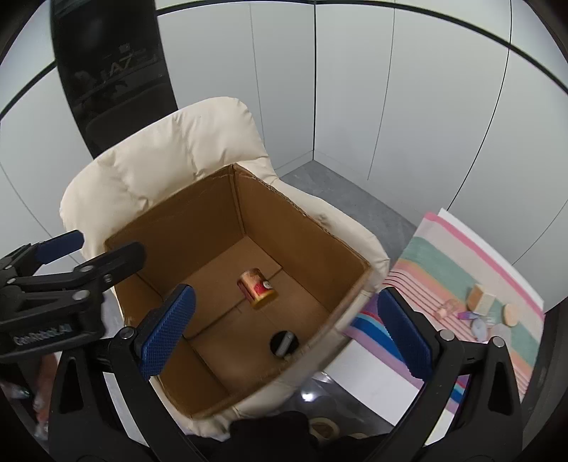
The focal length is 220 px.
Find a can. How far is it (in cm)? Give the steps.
Location: (253, 284)
Endpoints: (244, 295), (267, 279)
Size in pixels = sqrt((267 - 244)^2 + (295 - 279)^2) = 28 px
True size: about 5.3 cm
Depth = focal length * true size / size in pixels = 220 * 5.3 / 28 = 41.6 cm
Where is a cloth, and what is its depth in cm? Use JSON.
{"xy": [440, 263], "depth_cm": 41.4}
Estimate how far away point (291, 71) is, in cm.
88.3
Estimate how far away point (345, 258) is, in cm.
27.8
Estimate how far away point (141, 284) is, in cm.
34.2
